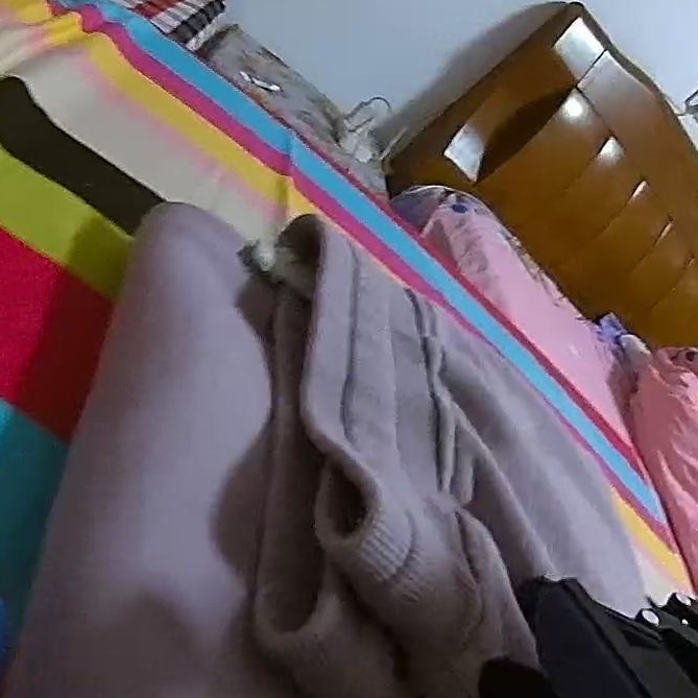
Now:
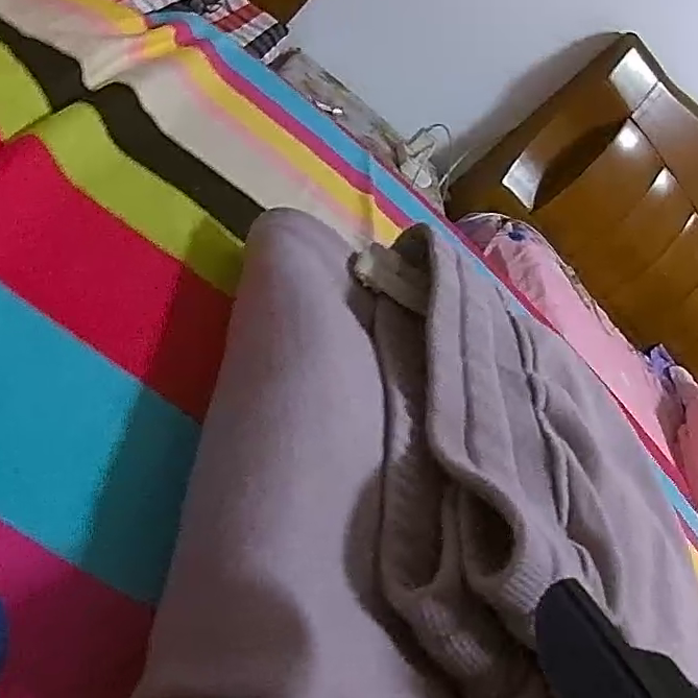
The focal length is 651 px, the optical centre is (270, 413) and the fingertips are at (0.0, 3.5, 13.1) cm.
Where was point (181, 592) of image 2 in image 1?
[32, 641]
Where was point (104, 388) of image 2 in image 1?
out of view
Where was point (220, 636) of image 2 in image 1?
[68, 693]
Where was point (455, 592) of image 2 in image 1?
[339, 622]
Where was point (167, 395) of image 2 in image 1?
[35, 417]
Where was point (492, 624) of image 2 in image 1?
[387, 648]
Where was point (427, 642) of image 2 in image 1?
[308, 685]
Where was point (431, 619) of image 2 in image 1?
[311, 660]
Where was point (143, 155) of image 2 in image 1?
[30, 155]
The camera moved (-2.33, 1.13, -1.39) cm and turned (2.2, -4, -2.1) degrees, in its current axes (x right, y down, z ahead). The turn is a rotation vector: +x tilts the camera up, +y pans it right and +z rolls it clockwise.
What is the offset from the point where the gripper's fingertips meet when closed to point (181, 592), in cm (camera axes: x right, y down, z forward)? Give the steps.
In image 1: (32, 641)
Lens distortion: too large to triangulate
Depth by eye ≈ 13.8 cm
Right of the camera ≈ -2.0 cm
Down from the camera ≈ 3.9 cm
From the fingertips = (right, down, depth) − fingertips = (-2.0, 3.9, 13.8) − (0.0, 3.5, 13.1) = (-2.0, 0.4, 0.7) cm
If I closed now, would that point be between the fingertips? maybe
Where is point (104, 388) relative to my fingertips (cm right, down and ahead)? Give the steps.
In image 1: out of view, so can't triangulate
Depth by eye ≈ 18.4 cm
Right of the camera = (x − centre x) × depth ÷ focal length = (104 − 270) × 18.4 ÷ 651 = -4.7 cm
Down from the camera = (y − centre y) × depth ÷ focal length = (388 − 413) × 18.4 ÷ 651 = -0.7 cm
From the fingertips = (right, down, depth) − fingertips = (-4.7, -0.7, 18.4) − (0.0, 3.5, 13.1) = (-4.7, -4.2, 5.3) cm
If I closed now, would that point be between the fingertips? no
